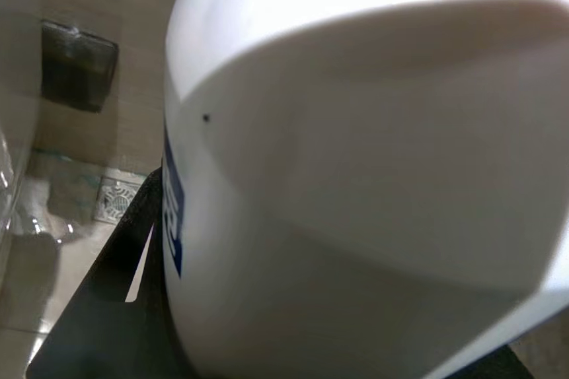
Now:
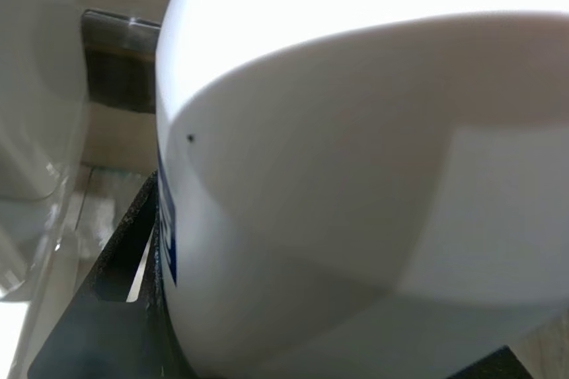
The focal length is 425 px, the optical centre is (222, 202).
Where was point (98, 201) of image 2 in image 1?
[33, 182]
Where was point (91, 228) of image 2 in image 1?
[26, 207]
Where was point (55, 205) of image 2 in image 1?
[9, 194]
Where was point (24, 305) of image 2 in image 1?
out of view
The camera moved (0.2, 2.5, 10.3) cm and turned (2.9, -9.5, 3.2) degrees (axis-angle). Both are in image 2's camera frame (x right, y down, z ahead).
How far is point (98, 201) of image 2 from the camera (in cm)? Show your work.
Same point in image 1: (33, 182)
Lens distortion: small
Without the rotation = (33, 182) rotated by (-2.9, 9.5, -3.2) degrees = (112, 212)
Disparity in x = 112 - 98 = 14 px
Pixels from centre = 112 - 222 = -110 px
Depth = (focal length * move right - pixels from centre * move ahead) / disparity = (425 * 0.2 - (-110) * 10.3) / 14 = (85 - (-1133)) / 14 = 1218 / 14 = 87.0 cm
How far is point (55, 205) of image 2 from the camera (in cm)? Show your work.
Same point in image 1: (9, 194)
Lens distortion: small
Without the rotation = (9, 194) rotated by (-2.9, 9.5, -3.2) degrees = (91, 225)
Disparity in x = 91 - 55 = 36 px
Pixels from centre = 91 - 222 = -131 px
Depth = (focal length * move right - pixels from centre * move ahead) / disparity = (425 * 0.2 - (-131) * 10.3) / 36 = (85 - (-1349.3)) / 36 = 1434.3 / 36 = 39.8 cm
